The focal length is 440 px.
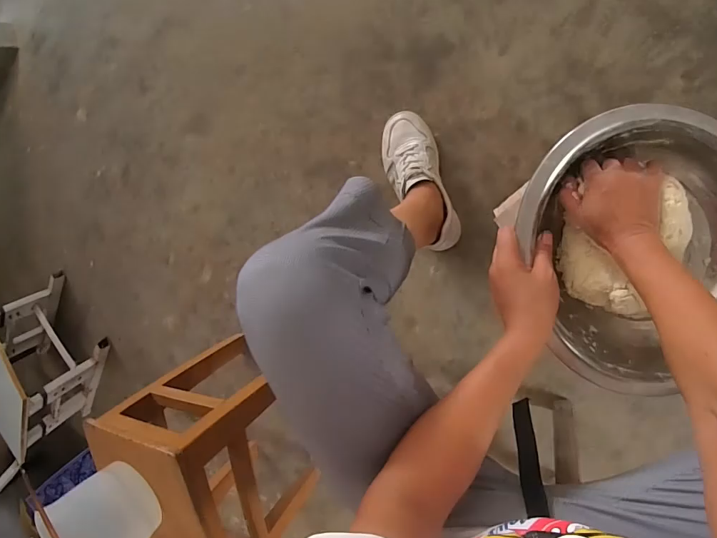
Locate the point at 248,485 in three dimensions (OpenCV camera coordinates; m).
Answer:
(-0.196, 0.325, 0.624)

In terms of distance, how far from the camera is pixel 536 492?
376mm

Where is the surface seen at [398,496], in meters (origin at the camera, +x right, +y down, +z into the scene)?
(0.025, 0.191, 0.338)

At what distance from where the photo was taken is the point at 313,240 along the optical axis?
382 millimetres

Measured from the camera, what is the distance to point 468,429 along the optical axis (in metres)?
0.36

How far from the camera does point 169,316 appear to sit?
40.27 inches

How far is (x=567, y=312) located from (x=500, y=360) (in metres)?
0.16

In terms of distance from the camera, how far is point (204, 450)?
529mm

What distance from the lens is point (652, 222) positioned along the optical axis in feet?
1.26

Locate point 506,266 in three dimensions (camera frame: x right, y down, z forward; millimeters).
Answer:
(147, -4, 420)

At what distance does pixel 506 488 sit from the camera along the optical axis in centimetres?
39.8

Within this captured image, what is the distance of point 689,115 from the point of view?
1.143ft

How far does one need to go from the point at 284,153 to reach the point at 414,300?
0.38 metres

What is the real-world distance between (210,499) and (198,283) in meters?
0.55

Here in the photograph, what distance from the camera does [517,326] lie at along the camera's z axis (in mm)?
400
